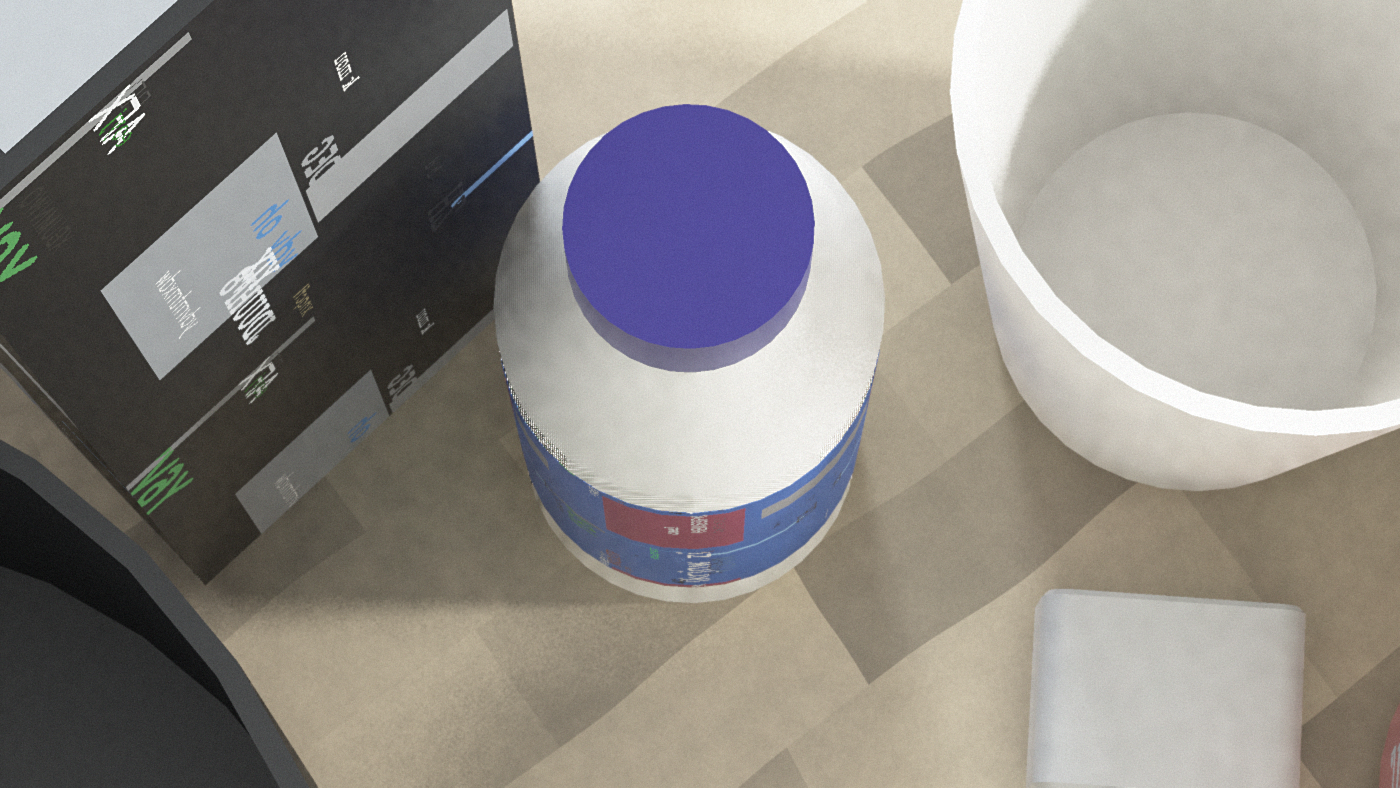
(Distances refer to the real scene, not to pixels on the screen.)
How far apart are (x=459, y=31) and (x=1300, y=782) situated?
19.4 cm

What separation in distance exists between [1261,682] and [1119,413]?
68 mm

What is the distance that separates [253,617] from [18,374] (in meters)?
0.080

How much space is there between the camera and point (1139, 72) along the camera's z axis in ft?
1.808

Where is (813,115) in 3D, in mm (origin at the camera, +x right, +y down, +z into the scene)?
(18, -43, 573)

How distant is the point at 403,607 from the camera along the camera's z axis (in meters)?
0.557

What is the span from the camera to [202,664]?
46.7cm

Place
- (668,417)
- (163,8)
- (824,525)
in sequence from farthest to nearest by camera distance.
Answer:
(824,525) > (668,417) > (163,8)

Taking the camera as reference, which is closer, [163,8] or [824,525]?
[163,8]

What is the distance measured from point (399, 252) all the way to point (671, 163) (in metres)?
0.064

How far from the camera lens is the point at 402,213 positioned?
478 mm

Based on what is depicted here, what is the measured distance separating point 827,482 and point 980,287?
0.071 metres

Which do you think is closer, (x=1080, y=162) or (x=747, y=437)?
(x=747, y=437)

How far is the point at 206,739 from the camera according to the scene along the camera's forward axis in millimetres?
549

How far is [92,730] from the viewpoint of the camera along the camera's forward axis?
54.9 centimetres

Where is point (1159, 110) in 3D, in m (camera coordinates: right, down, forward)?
(0.071, -0.044, 0.567)

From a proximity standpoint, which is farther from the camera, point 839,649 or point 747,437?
point 839,649

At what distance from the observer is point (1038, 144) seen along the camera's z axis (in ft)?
1.794

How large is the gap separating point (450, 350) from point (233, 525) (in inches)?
1.73

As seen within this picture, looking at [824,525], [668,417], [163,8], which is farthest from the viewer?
[824,525]

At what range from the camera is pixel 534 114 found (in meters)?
0.573

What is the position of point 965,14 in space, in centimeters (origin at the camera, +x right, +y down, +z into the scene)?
(3.3, -4.8, 46.5)

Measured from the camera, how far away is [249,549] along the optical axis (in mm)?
559
